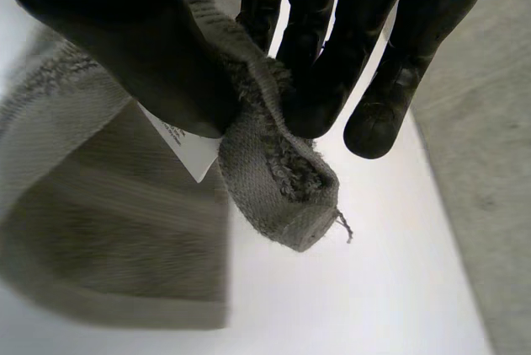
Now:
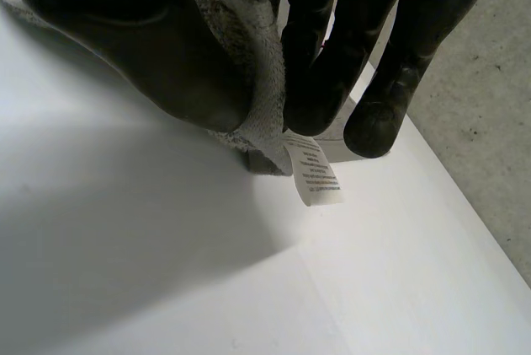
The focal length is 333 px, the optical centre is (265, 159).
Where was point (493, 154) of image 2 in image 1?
[502, 230]
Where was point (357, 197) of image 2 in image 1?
[287, 256]
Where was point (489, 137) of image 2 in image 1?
[503, 212]
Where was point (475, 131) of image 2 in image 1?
[490, 202]
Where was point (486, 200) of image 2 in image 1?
[482, 272]
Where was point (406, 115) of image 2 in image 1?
[427, 165]
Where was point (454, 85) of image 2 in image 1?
[483, 148]
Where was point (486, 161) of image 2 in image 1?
[493, 235]
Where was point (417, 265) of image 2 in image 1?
[328, 327]
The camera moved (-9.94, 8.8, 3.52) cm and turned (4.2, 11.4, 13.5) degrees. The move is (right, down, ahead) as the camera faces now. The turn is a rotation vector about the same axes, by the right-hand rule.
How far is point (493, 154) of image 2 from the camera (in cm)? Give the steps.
In image 1: (502, 230)
Lens distortion: small
Corrected for the turn = (502, 230) rotated by (-4.2, -11.4, -13.5) degrees = (427, 202)
Disparity in x = 427 - 493 = -66 px
Pixels from centre = 427 - 265 = 162 px
Depth = (focal length * move right - pixels from centre * move ahead) / disparity = (333 * (-9.94) - 162 * 3.52) / (-66) = (-3310.02 - 570.24) / (-66) = -3880.26 / (-66) = 58.8 cm
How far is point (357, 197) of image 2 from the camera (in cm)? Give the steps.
In image 1: (287, 256)
Lens distortion: small
Corrected for the turn = (287, 256) rotated by (-4.2, -11.4, -13.5) degrees = (246, 283)
Disparity in x = 246 - 357 = -111 px
Pixels from centre = 246 - 265 = -19 px
Depth = (focal length * move right - pixels from centre * move ahead) / disparity = (333 * (-9.94) - (-19) * 3.52) / (-111) = (-3310.02 - (-66.88)) / (-111) = -3243.14 / (-111) = 29.2 cm
